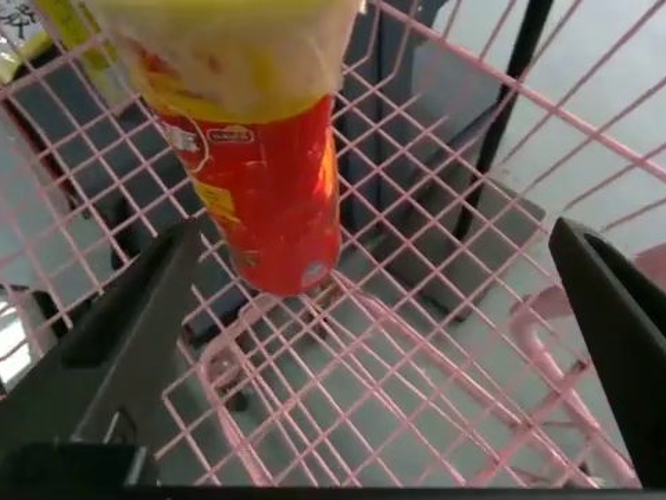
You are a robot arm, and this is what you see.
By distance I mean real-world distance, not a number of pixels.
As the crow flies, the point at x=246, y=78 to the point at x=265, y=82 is 0.5 cm.
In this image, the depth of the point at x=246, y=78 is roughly 11.4 cm.
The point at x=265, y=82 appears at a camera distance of 11.7 cm.
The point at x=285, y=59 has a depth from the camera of 11.2 cm.
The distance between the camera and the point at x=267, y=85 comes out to 11.8 cm.
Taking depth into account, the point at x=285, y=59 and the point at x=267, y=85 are 0.9 cm apart.
